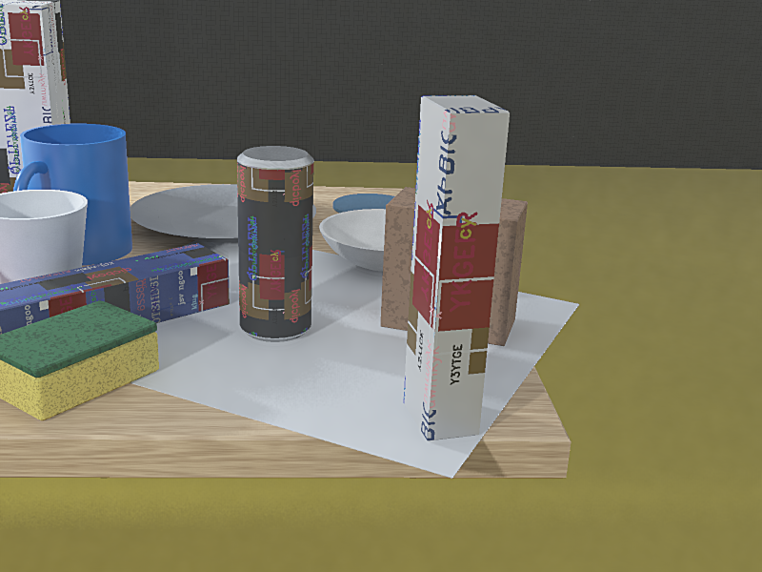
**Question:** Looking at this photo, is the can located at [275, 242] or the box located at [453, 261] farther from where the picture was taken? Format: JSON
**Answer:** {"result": "can"}

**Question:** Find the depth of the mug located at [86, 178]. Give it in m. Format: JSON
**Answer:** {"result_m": 0.758}

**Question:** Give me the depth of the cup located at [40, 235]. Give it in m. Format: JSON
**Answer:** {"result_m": 0.653}

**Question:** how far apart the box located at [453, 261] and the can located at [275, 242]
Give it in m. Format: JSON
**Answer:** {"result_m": 0.170}

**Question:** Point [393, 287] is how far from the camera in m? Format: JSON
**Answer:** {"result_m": 0.674}

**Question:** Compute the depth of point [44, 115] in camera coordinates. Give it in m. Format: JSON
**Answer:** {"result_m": 0.841}

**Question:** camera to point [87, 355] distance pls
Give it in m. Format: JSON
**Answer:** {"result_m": 0.552}

